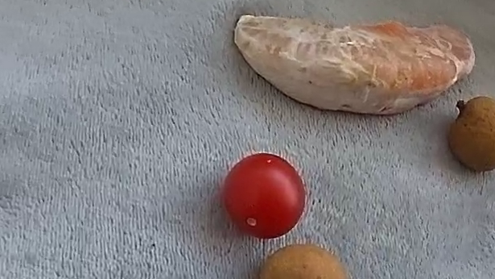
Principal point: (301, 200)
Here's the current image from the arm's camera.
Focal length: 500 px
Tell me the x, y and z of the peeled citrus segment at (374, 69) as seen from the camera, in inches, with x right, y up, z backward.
(1.1, 1.7, -6.5)
